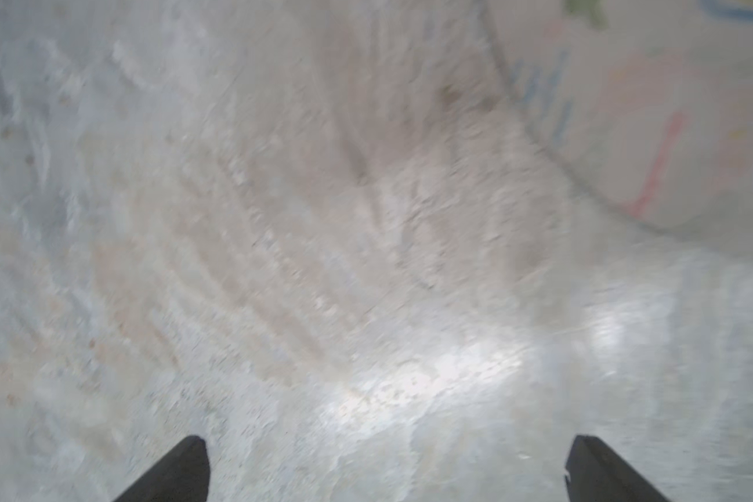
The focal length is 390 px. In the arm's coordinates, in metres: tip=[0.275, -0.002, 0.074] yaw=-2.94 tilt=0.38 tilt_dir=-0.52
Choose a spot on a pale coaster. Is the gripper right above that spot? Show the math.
Pale coaster: pixel (721, 71)
Going straight down, the gripper lands at: (440, 322)
Offset right in the image: about 0.080 m
Offset up in the image: about 0.086 m
Image right, in the arm's axes = (cos(yaw), sin(yaw)) = (cos(-2.94), sin(-2.94)) = (-0.980, -0.200)
Image up, in the arm's axes = (-sin(yaw), cos(yaw)) = (0.200, -0.980)
Move = offset right * image right + offset up * image up = 0.080 * (-0.980, -0.200) + 0.086 * (0.200, -0.980) = (-0.061, -0.100) m
New position = tip + move = (0.275, -0.002) + (-0.061, -0.100) = (0.214, -0.102) m
Distance to move = sqrt((-0.061)^2 + (-0.100)^2) = 0.117 m
Lined up (within 0.02 m)? 0.117 >= 0.02, so no
